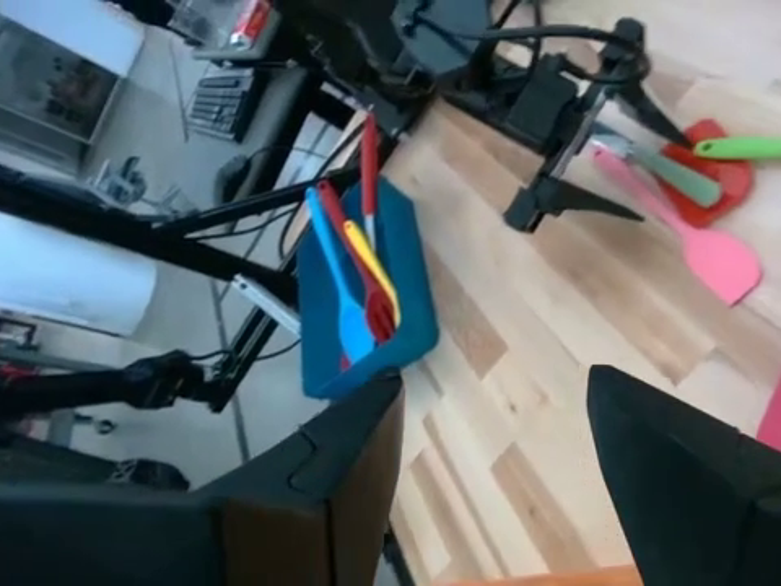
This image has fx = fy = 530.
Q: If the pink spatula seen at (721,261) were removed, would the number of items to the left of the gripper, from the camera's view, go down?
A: no
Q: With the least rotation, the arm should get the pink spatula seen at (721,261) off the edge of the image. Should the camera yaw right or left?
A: left
